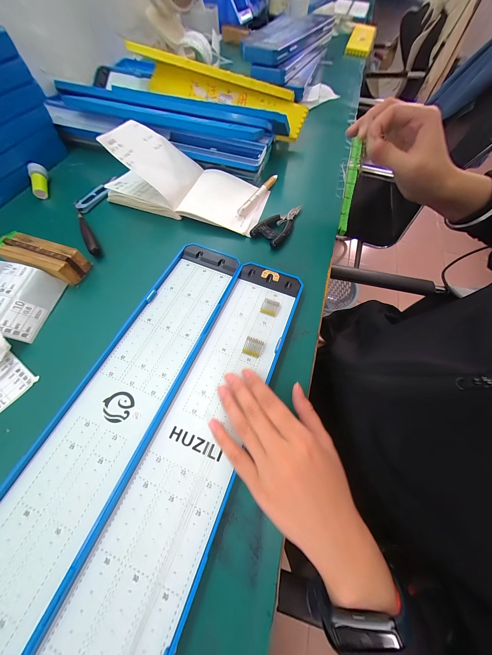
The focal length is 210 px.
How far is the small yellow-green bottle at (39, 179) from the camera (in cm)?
34.8
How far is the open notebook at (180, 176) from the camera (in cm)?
32.9
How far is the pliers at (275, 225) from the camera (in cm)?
32.8
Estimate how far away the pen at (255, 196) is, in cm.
35.9
